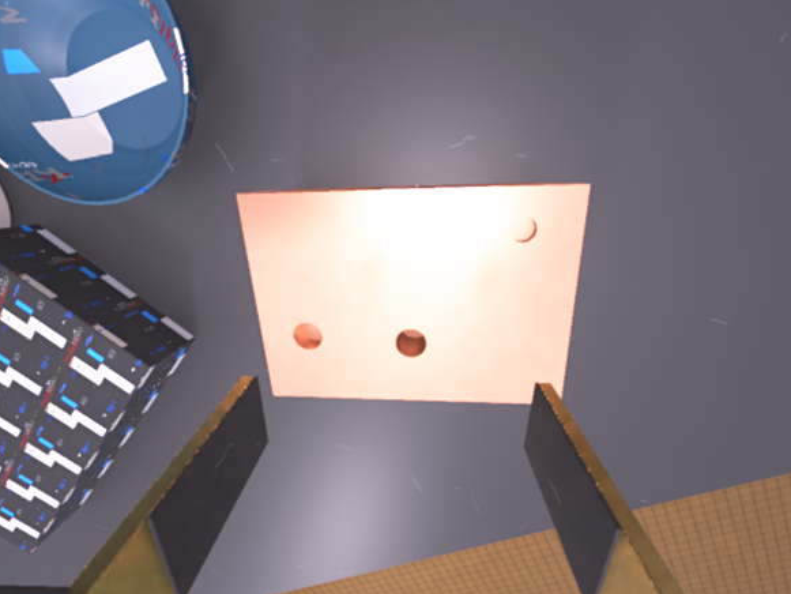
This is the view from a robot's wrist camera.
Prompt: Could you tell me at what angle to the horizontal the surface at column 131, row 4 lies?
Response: 38°

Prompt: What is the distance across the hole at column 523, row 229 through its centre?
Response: 1 centimetre

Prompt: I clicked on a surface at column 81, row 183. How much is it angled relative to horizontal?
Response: 57°

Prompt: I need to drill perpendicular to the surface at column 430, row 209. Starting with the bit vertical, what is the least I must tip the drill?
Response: 0°

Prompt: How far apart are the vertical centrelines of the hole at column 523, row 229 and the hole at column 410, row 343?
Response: 8 centimetres

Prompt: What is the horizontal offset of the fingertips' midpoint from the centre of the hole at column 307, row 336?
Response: 6 centimetres

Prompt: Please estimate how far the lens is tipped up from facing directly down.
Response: 21°

